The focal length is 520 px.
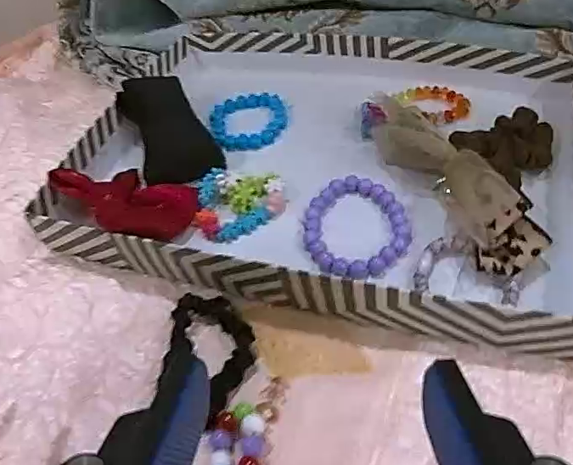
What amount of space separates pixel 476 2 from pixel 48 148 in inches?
14.74

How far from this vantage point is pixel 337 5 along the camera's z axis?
42.8 cm

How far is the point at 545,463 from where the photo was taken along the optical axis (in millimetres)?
73

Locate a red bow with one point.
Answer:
[131, 204]

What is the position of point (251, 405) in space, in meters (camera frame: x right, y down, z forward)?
(-0.016, 0.078, 0.226)

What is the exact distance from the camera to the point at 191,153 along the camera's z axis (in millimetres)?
331

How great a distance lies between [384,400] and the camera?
217mm

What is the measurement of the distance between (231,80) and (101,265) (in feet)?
0.661

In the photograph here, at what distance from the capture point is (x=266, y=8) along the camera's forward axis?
1.500 feet

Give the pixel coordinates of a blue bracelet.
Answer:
[249, 121]

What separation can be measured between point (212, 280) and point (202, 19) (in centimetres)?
32.0

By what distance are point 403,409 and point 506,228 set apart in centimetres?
10.1

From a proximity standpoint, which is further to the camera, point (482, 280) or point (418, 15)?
point (418, 15)

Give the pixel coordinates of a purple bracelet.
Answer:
[357,229]

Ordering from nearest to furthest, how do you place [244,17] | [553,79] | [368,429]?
[368,429] < [553,79] < [244,17]

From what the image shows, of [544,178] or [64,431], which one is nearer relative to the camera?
[64,431]

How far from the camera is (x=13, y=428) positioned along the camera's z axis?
229mm

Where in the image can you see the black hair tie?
[211, 348]

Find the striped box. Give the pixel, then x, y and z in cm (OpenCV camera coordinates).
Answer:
[334, 305], at (2.3, 3.5, 24.3)

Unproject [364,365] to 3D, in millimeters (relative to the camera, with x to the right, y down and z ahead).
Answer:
(36, 61, 232)

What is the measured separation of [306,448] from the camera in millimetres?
206

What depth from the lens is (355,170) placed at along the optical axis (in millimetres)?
326
